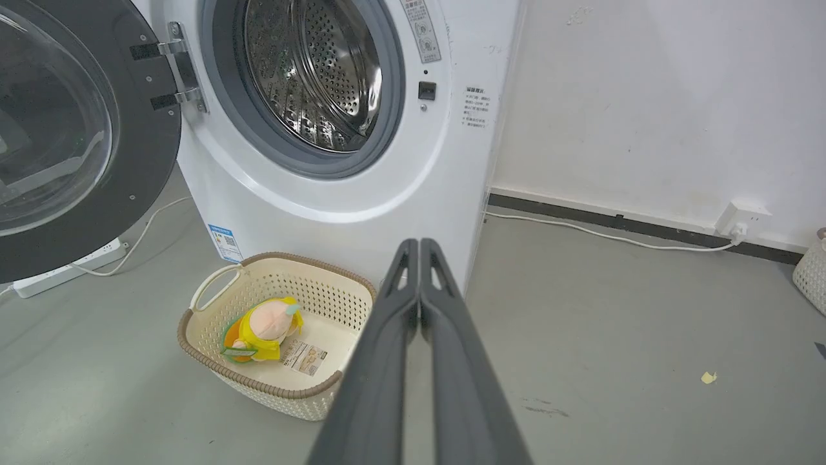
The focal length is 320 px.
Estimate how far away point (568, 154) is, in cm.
88.5
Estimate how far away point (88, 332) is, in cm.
65.3
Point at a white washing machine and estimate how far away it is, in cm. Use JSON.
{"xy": [285, 105], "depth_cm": 57.8}
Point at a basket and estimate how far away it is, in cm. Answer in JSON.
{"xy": [333, 294], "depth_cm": 63.6}
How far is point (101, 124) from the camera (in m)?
0.435
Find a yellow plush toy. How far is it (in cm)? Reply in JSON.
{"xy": [271, 321], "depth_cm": 52.5}
